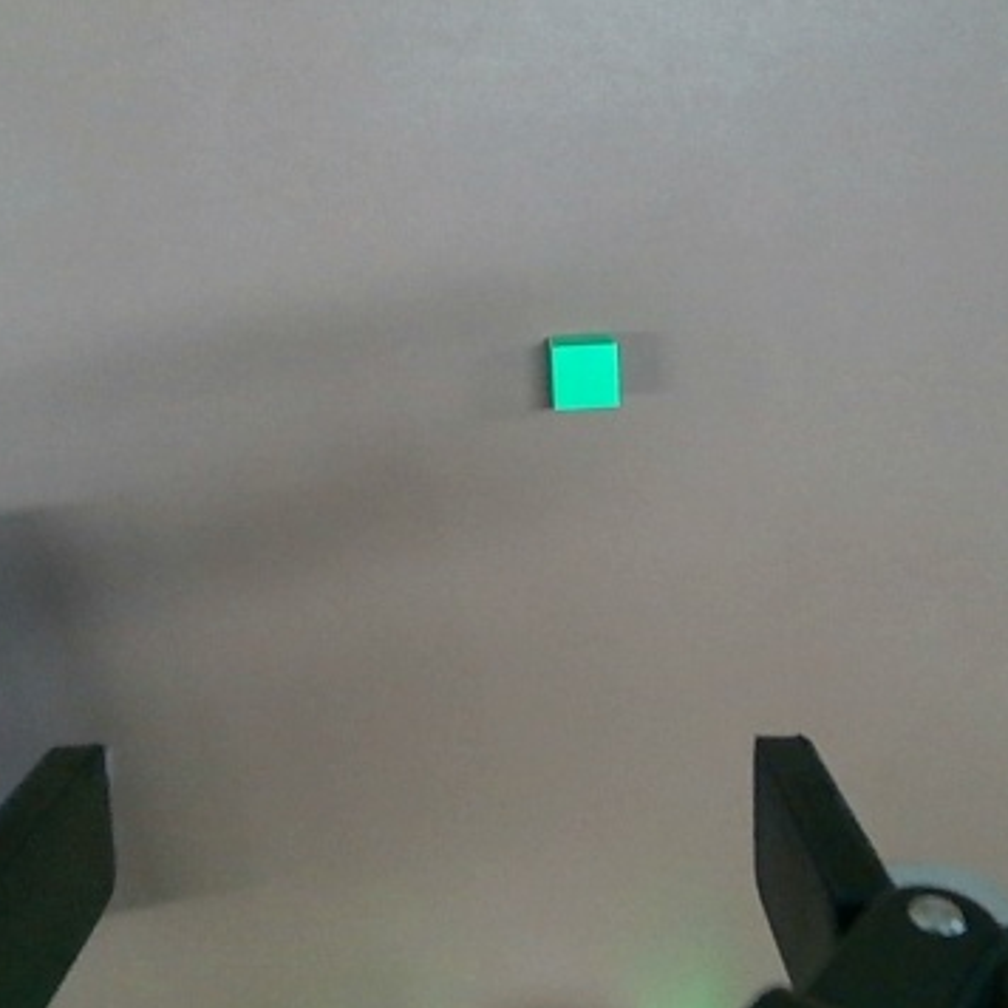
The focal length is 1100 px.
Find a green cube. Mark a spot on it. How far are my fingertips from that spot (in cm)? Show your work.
Where the fingertips would meet: at (432, 760), depth ≈ 16.4 cm
Green cube: at (587, 369), depth ≈ 58.4 cm
Forward = object depth − fingertip depth = 58.4 − 16.4 = 42.0 cm
Right of the fingertips ≈ 5.5 cm
Down from the fingertips ≈ -5.5 cm
Straight-line distance = √(forward² + right² + down²) = √(42.0² + 5.5² + (-5.5)²) = 42.7 cm
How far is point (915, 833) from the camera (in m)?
0.676
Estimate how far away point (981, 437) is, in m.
0.624
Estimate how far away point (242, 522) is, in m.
0.633
